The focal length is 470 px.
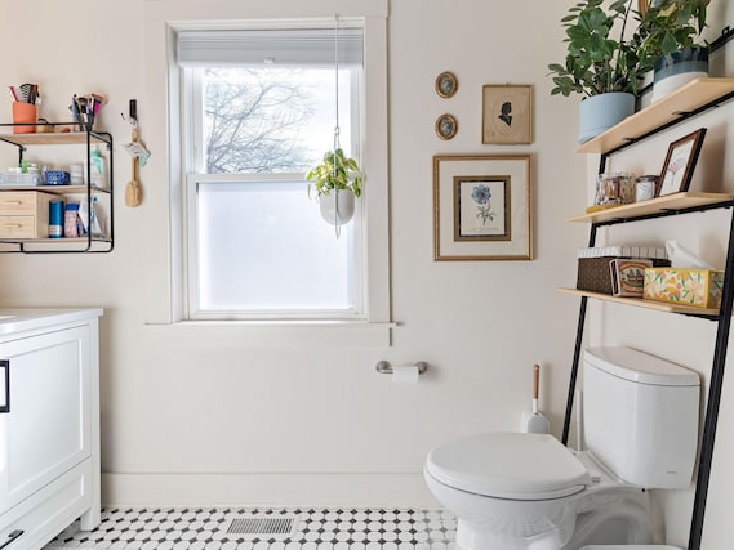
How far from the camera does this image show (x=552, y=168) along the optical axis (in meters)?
1.94

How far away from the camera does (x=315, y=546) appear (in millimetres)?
1719

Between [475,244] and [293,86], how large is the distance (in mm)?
1060

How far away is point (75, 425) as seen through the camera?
180cm

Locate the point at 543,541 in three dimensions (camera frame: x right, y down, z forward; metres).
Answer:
(0.50, 0.75, 1.31)

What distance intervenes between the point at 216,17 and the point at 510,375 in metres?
1.93

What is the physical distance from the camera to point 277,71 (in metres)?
2.10

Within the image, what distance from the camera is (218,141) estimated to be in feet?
7.01

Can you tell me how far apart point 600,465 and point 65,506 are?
1.87 m

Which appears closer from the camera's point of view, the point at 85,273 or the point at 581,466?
the point at 581,466

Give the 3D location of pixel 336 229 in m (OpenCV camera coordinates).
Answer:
(-0.13, -0.20, 2.05)

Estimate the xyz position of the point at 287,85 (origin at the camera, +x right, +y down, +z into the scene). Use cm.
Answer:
(-35, -84, 210)

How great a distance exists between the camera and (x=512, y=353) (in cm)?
196

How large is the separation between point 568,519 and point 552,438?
0.29m

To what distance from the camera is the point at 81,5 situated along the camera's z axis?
2017mm

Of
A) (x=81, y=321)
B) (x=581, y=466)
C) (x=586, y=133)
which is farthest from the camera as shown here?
(x=81, y=321)

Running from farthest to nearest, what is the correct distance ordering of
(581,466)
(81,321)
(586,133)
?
1. (81,321)
2. (586,133)
3. (581,466)

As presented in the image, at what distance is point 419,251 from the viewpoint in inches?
77.6

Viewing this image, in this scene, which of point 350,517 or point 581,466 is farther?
point 350,517

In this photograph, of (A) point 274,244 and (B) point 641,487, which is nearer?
(B) point 641,487

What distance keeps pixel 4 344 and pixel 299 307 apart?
103 cm

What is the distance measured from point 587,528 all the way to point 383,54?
185 cm

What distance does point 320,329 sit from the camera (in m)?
1.98
